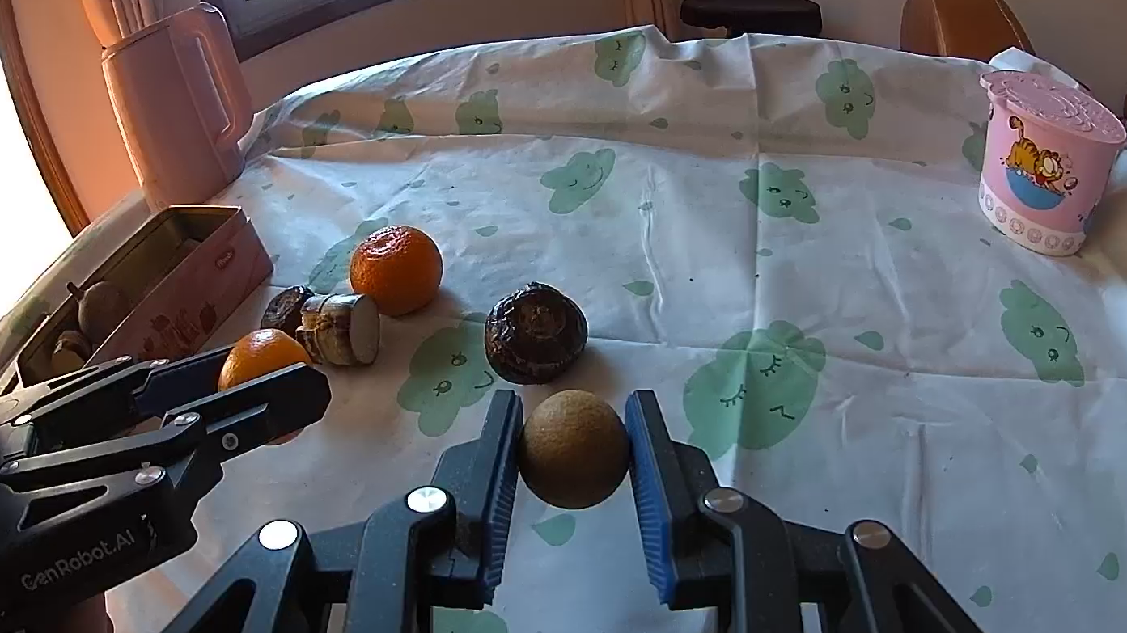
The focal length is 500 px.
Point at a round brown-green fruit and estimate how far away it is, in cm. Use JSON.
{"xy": [574, 450], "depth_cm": 10.0}
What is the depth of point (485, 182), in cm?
33.0
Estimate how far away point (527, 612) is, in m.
0.118
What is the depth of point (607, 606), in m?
0.116
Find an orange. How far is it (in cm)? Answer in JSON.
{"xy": [394, 267], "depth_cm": 21.8}
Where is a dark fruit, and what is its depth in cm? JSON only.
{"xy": [538, 330], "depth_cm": 18.3}
